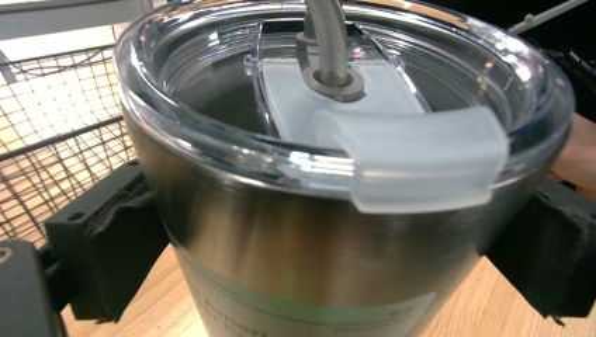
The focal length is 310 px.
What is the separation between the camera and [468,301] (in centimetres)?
20.8

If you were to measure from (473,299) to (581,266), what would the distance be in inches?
6.91

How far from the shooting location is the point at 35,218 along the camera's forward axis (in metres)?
0.23

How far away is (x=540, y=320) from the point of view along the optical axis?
0.20 meters

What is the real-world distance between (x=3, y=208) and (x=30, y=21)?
5.732 feet

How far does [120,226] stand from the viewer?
66 mm

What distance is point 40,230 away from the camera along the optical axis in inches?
8.73

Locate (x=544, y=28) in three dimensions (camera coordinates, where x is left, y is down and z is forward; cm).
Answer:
(-19.7, -11.2, 24.3)

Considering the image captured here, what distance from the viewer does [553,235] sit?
0.210ft

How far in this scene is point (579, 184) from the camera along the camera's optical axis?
0.866 ft

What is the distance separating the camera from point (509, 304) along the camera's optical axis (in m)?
0.21

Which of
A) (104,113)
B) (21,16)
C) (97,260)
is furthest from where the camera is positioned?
(21,16)

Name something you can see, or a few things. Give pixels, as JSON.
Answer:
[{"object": "tumbler", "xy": [316, 232]}]

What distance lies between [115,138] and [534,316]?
376 millimetres

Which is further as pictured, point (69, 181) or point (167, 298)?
point (69, 181)

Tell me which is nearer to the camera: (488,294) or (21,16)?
(488,294)

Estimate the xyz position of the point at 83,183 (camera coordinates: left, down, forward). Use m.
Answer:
(0.185, 0.012, 0.261)
